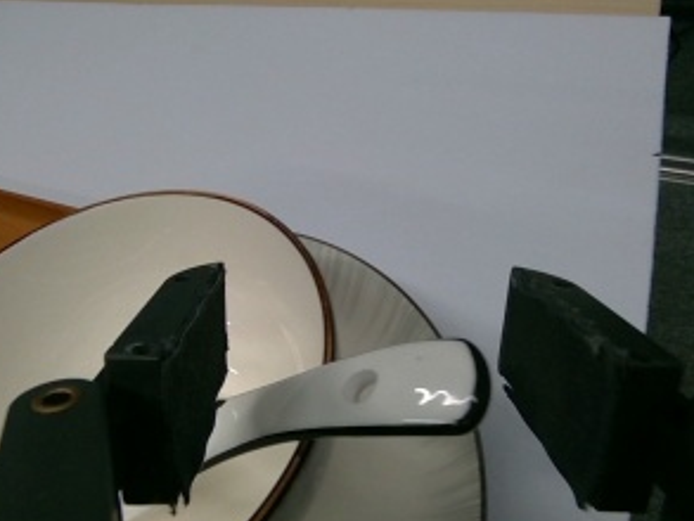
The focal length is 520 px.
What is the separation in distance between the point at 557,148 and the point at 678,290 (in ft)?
2.932

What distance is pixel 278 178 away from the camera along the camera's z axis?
0.257 m

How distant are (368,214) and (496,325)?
76mm

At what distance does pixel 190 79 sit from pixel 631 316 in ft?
0.943

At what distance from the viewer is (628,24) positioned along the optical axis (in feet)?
0.993

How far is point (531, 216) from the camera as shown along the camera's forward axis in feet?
0.719

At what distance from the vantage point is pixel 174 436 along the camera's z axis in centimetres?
7.0

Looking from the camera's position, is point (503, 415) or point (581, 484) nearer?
point (581, 484)

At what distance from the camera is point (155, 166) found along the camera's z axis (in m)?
0.279

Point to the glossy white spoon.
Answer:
[382,396]

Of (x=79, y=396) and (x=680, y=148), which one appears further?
(x=680, y=148)

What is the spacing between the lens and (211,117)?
0.302 metres

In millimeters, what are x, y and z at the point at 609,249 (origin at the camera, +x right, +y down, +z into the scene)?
(101, -4, 204)

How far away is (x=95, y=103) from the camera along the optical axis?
0.333m

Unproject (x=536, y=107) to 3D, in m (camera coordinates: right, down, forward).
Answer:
(0.095, -0.077, 0.265)

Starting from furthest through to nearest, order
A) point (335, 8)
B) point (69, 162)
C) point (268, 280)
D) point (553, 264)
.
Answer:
1. point (335, 8)
2. point (69, 162)
3. point (553, 264)
4. point (268, 280)

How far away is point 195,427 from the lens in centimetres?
7.9

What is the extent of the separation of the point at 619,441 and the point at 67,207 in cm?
25.8
